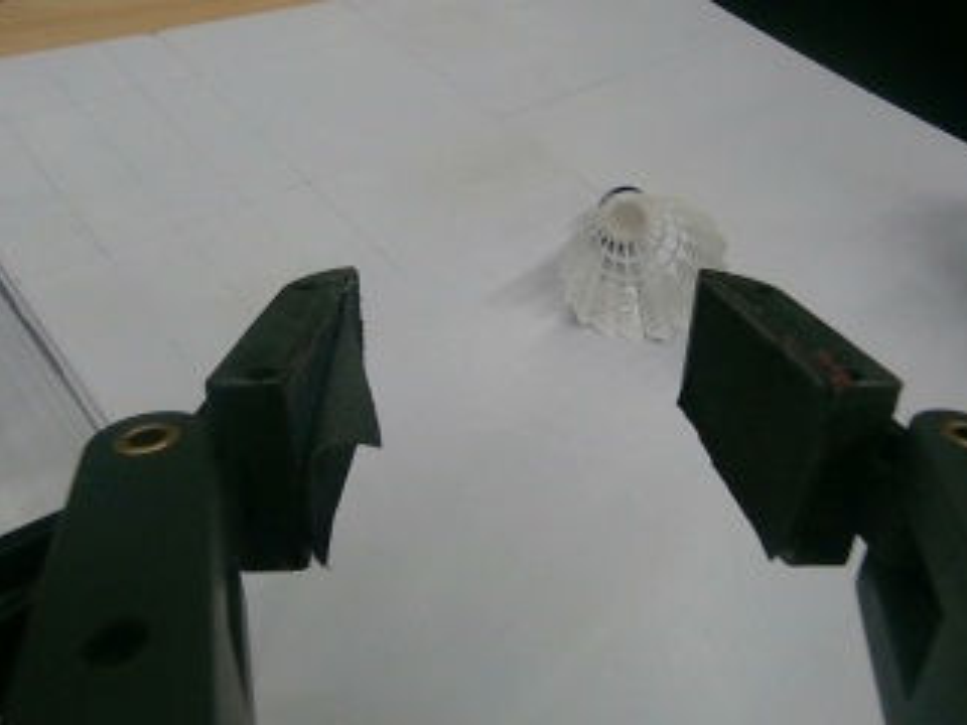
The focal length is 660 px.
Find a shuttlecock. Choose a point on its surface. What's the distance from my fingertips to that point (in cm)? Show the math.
Where the fingertips would meet: pixel (522, 334), depth ~ 10.8 cm
Shuttlecock: pixel (639, 261), depth ~ 29.5 cm
Ahead = object depth - fingertip depth = 29.5 - 10.8 = 18.7 cm
Right of the fingertips ~ 6.1 cm
Down from the fingertips ~ -4.1 cm
Total distance = sqrt(ahead**2 + right**2 + down**2) = sqrt(18.7**2 + 6.1**2 + (-4.1)**2) = 20.1 cm
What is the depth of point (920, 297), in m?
0.325
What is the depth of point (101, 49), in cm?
33.7
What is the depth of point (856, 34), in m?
0.531
